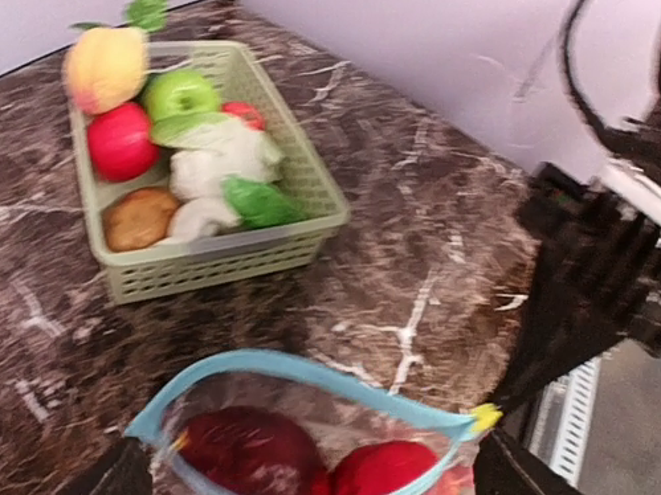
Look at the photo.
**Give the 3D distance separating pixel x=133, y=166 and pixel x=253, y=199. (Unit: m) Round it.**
It's about 0.14 metres.

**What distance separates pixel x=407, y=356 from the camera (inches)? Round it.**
The depth is 16 inches.

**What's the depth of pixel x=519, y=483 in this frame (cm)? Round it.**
7 centimetres.

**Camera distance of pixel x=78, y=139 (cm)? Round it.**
Around 34 centimetres.

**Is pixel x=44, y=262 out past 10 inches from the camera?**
yes

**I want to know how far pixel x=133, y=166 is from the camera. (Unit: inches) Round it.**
Depth: 15 inches.

